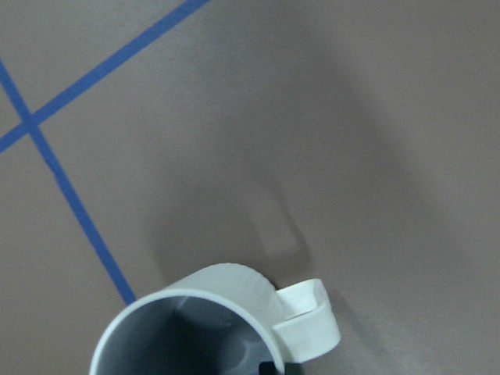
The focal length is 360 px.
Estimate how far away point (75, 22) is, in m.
0.28
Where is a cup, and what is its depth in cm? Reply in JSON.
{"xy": [219, 322], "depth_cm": 24.6}
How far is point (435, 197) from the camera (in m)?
0.24
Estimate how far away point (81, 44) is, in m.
0.28
